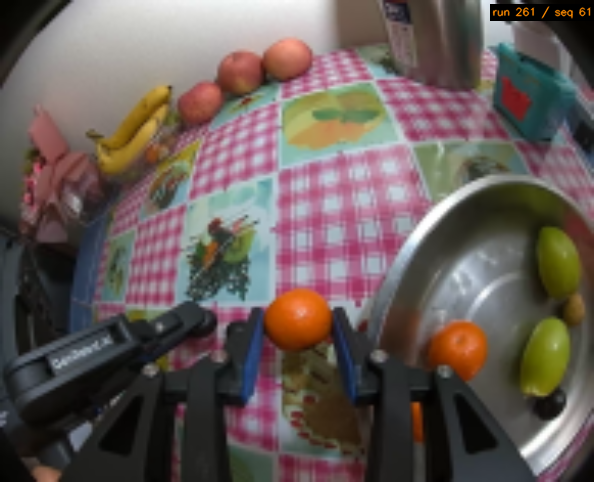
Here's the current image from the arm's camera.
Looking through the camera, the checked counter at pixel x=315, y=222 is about 176 mm away.
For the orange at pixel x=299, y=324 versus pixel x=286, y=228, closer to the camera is the orange at pixel x=299, y=324.
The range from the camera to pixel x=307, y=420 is 134 mm.
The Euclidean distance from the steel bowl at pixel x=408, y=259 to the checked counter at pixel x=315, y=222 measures 83 mm.
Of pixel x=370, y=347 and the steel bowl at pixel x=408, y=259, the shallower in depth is pixel x=370, y=347.
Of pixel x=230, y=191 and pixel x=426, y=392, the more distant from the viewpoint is pixel x=230, y=191.
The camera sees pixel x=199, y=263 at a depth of 215 mm.
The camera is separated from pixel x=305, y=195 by 188 mm.
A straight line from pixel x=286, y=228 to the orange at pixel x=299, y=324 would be 98 mm long.
